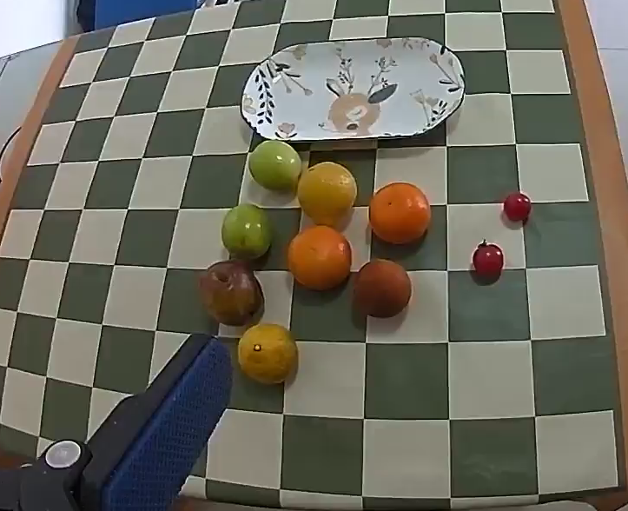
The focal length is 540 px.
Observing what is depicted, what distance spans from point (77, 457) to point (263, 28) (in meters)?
0.739

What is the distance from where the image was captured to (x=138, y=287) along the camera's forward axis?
1.982ft

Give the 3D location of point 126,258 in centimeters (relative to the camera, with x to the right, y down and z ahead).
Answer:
(-23.0, 0.9, 62.4)

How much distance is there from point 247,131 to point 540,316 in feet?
1.334

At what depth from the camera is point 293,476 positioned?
1.575ft

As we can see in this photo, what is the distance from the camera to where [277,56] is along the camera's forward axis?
2.167ft

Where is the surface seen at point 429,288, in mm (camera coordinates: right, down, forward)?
(113, 33, 517)

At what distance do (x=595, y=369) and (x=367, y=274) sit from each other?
0.233 metres

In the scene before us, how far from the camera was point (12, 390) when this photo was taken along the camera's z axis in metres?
0.594

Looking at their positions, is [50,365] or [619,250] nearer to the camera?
[619,250]

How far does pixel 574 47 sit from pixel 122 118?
63.4 cm

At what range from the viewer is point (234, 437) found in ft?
1.668

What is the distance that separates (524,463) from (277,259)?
321 mm

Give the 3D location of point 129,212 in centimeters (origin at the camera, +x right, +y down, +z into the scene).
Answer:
(-23.6, -4.7, 65.0)

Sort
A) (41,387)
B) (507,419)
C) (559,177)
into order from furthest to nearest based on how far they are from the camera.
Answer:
(41,387), (559,177), (507,419)

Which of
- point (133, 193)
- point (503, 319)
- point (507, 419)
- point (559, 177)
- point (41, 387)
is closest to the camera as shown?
point (507, 419)

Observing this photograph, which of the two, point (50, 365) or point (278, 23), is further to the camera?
point (278, 23)

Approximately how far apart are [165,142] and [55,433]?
0.391m

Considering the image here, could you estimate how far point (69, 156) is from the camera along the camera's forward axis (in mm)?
722

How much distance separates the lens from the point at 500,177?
1.780 ft

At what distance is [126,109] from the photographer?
2.390 ft

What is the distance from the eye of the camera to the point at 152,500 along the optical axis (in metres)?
0.089

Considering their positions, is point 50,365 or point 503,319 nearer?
point 503,319
